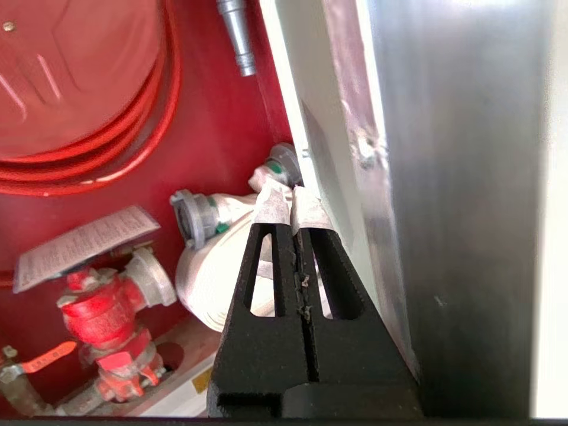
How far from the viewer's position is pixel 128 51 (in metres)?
0.475

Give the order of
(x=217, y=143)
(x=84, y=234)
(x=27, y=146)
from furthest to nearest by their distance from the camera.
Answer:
(x=217, y=143) → (x=84, y=234) → (x=27, y=146)

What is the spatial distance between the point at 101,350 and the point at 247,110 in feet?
1.638

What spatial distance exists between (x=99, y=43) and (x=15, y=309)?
43.8cm

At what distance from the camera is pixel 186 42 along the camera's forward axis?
64.2 cm

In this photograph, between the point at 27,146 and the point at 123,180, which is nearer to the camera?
the point at 27,146

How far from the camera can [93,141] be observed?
50.4cm

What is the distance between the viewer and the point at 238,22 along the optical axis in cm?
61.4

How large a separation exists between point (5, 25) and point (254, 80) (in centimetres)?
42.6

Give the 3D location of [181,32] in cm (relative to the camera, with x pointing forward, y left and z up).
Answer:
(63.7, 17.3, 30.4)

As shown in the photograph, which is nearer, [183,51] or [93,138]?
[93,138]

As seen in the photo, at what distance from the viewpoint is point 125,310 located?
22.83 inches

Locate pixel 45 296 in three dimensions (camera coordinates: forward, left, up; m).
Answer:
(0.612, 0.397, -0.138)

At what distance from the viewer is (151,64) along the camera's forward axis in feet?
1.616

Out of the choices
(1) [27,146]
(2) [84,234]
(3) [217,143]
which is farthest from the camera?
(3) [217,143]

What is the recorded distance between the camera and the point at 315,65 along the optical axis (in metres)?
0.545

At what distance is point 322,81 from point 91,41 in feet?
0.998

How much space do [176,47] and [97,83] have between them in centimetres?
14.3

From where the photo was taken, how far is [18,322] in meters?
0.594

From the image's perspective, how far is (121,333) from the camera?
0.586 metres

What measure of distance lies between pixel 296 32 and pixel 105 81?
0.267 m

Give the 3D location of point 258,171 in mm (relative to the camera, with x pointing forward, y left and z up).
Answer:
(764, 53, 84)

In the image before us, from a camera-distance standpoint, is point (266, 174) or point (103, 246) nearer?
point (103, 246)
